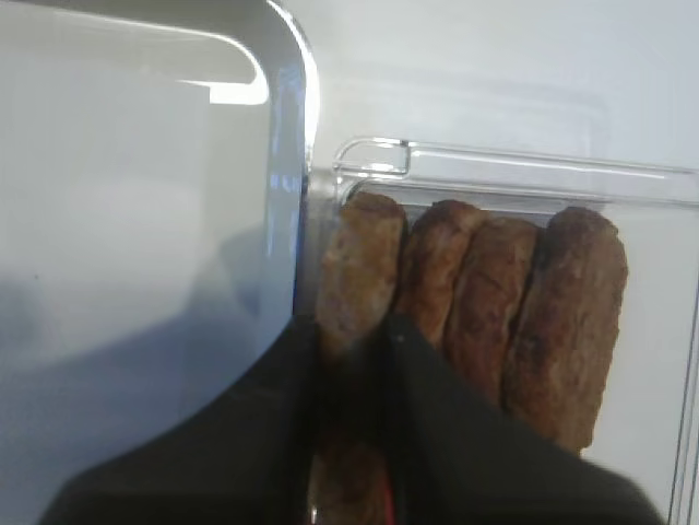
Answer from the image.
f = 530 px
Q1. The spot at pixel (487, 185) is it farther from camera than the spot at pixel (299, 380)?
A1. yes

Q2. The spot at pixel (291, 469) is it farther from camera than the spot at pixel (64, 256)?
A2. no

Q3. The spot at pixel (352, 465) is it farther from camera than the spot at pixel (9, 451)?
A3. no

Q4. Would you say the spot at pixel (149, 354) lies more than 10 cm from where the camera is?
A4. yes

